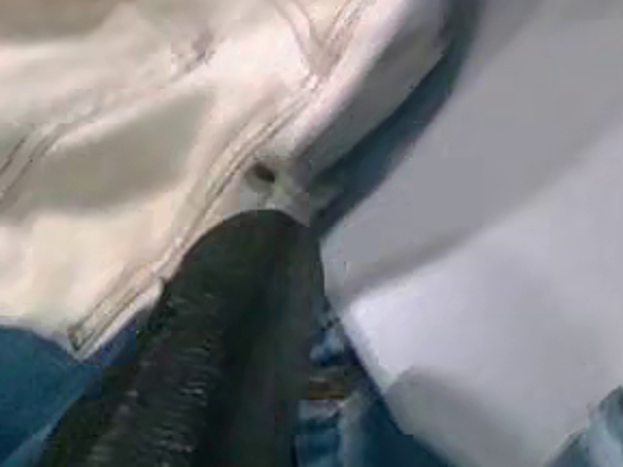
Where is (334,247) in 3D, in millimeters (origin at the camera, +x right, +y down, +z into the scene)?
(8, 5, 276)

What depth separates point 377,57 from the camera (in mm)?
248

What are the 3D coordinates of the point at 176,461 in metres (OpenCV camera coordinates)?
(-0.009, 0.016, 0.062)

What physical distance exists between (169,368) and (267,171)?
7.53 inches

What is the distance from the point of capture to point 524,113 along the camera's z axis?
260mm

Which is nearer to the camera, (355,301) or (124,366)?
(124,366)

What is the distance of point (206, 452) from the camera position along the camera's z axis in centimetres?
6.3

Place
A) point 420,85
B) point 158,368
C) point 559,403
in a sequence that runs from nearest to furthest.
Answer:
1. point 158,368
2. point 559,403
3. point 420,85

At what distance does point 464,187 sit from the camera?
10.24 inches

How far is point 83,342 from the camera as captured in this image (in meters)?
0.287

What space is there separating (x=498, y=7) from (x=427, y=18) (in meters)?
0.045

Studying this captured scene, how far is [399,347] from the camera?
247 mm

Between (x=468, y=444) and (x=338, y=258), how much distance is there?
0.076 meters

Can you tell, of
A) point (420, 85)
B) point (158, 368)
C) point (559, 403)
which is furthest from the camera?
point (420, 85)

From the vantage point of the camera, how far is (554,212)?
9.45 inches

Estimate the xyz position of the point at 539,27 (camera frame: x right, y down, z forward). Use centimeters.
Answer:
(7.3, -6.6, 27.3)

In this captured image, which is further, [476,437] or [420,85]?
[420,85]

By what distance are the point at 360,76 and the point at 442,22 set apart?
35 millimetres

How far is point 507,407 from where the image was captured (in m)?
0.220

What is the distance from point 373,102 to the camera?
10.23 inches

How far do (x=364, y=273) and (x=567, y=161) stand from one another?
69mm

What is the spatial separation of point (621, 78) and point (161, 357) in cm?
21.3

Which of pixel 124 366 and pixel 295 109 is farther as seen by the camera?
pixel 295 109
